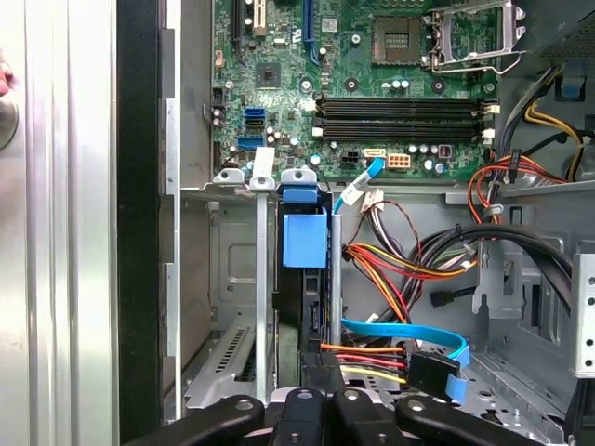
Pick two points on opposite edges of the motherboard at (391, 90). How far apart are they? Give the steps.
Real span ≈ 24.3 cm
Opposite edges: (213, 90), (495, 90)
Apparent span = 495 − 213 = 282 px
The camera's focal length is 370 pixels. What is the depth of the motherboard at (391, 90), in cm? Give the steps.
Depth = focal length × real span ÷ apparent span = 370 × 24.3 ÷ 282 = 31.9 cm
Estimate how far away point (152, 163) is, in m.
0.166
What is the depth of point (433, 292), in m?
0.338
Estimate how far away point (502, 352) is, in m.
0.305
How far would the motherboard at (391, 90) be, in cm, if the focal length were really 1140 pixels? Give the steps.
Depth = focal length × real span ÷ apparent span = 1140 × 24.3 ÷ 282 = 98.2 cm
